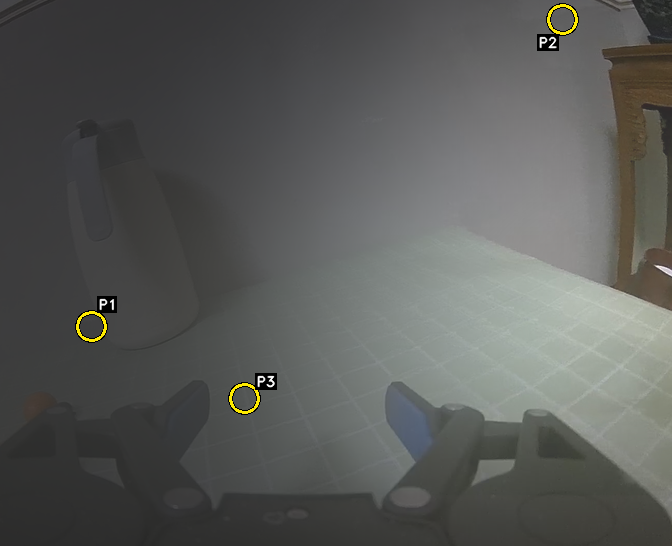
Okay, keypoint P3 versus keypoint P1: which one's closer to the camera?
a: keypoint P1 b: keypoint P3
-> b
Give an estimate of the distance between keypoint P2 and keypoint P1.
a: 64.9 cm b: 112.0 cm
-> b
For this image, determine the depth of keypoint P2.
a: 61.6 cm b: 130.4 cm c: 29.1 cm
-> a
